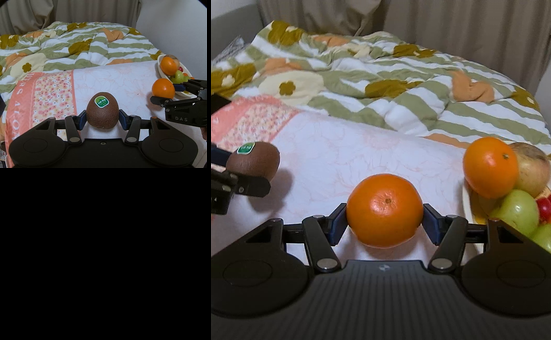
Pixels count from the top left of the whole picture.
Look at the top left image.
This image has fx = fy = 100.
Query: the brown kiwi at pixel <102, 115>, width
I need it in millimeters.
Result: 49
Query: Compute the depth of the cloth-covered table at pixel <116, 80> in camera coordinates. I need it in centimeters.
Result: 25.4
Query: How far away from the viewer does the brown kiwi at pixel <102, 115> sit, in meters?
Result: 0.129
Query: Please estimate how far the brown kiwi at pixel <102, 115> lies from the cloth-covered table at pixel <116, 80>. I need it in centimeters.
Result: 14.3
